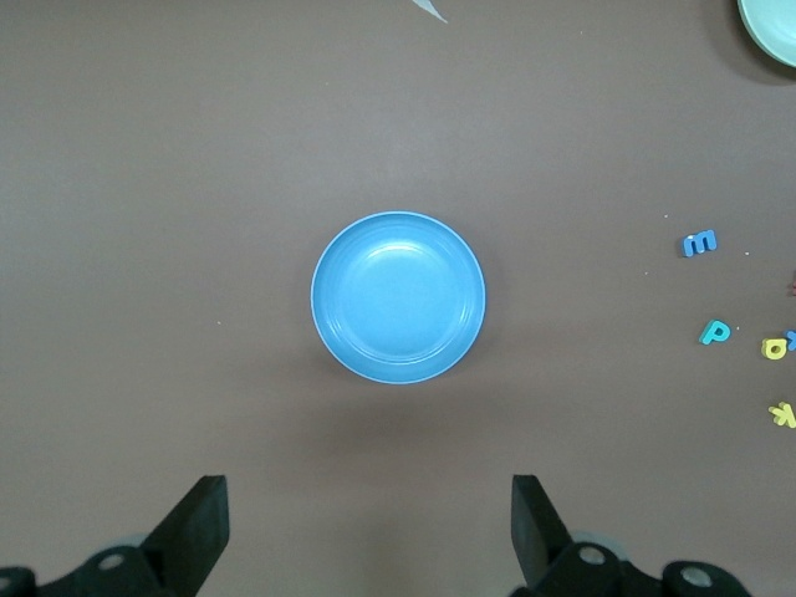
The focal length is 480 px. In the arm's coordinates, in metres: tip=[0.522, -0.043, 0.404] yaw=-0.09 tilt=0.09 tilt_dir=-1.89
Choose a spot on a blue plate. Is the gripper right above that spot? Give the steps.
Blue plate: pixel (399, 291)
Going straight down, the gripper lands at: (399, 298)
Error right in the picture ≈ 0.000 m
Error up in the picture ≈ 0.007 m
Picture right, in the arm's axes = (cos(yaw), sin(yaw)) = (cos(-0.09), sin(-0.09)) = (0.996, -0.090)
Picture up, in the arm's axes = (-sin(yaw), cos(yaw)) = (0.090, 0.996)
Move = error right × picture right + error up × picture up = 0.000 × (0.996, -0.090) + 0.007 × (0.090, 0.996) = (0.001, 0.007) m
Goal = tip + move = (0.522, -0.043) + (0.001, 0.007) = (0.523, -0.036) m
Length of the move = √(0.001² + 0.007²) = 0.007 m
Lined up (within 0.02 m)? 0.007 < 0.02, so yes
